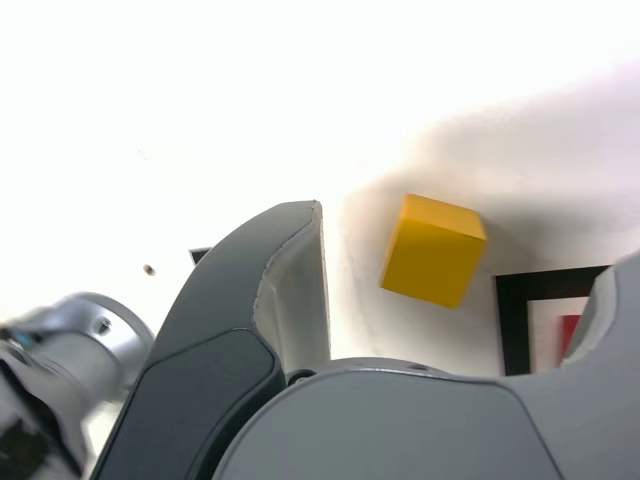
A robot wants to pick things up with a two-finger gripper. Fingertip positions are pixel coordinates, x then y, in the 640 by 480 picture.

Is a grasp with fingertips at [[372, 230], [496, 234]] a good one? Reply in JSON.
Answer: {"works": true}

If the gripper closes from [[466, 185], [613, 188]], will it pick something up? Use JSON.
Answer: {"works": false, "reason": "finger_hits_object"}

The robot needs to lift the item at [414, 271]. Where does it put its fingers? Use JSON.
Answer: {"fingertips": [[373, 224], [489, 256]]}

